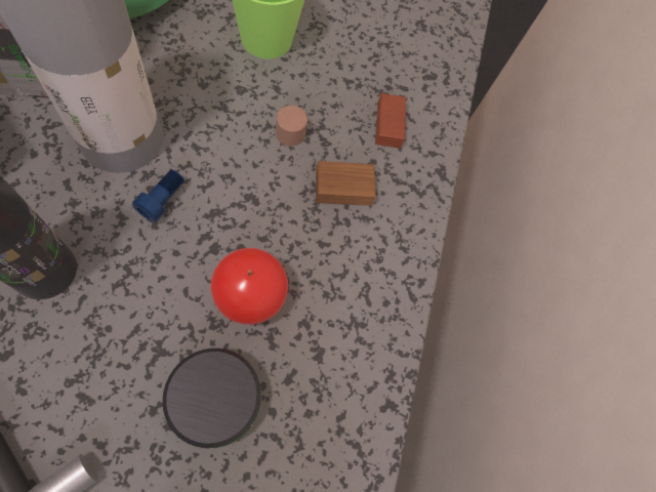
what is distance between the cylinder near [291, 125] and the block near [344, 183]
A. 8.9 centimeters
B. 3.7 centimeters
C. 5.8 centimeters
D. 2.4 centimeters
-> A
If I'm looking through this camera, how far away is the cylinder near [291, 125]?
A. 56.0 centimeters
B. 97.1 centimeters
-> A
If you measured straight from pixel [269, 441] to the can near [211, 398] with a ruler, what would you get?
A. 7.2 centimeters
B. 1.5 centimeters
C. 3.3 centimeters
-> A
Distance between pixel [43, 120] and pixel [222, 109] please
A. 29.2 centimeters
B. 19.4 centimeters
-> B
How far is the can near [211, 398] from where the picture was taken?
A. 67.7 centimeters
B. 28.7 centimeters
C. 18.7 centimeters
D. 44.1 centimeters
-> D
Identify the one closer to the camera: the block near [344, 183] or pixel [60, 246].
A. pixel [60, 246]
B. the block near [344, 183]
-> A
